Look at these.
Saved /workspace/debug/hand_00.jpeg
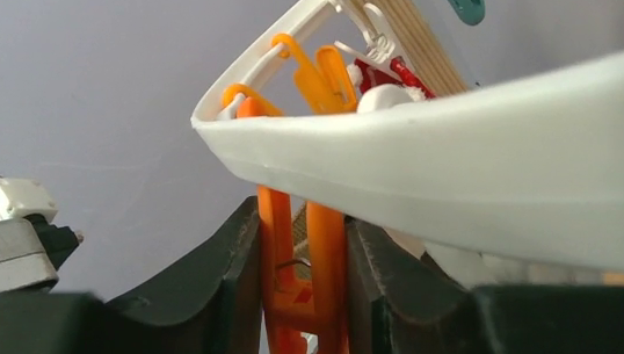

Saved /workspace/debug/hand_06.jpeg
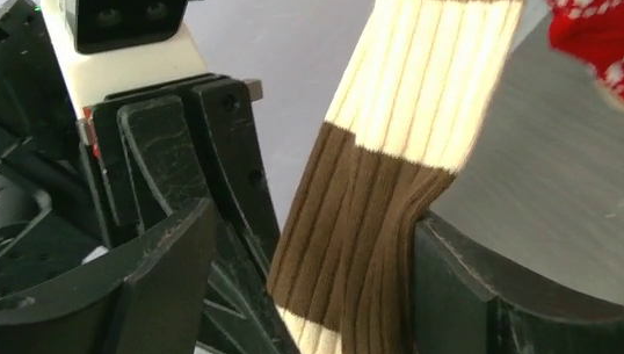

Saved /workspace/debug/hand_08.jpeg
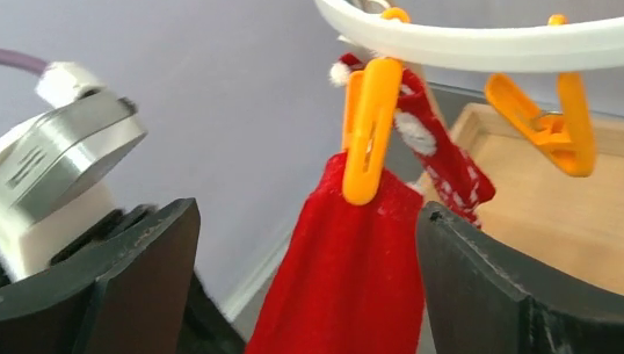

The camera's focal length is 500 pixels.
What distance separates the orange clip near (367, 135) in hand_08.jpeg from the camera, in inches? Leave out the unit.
7.9

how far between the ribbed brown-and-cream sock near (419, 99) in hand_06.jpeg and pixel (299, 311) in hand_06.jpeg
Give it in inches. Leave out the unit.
3.1

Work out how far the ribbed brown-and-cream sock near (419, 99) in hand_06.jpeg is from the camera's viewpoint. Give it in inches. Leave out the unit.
5.2

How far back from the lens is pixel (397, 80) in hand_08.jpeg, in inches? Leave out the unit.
7.7

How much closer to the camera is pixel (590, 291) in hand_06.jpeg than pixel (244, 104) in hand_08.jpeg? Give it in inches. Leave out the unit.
11.2

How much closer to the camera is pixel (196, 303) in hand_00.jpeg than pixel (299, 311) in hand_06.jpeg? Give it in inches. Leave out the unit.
3.6

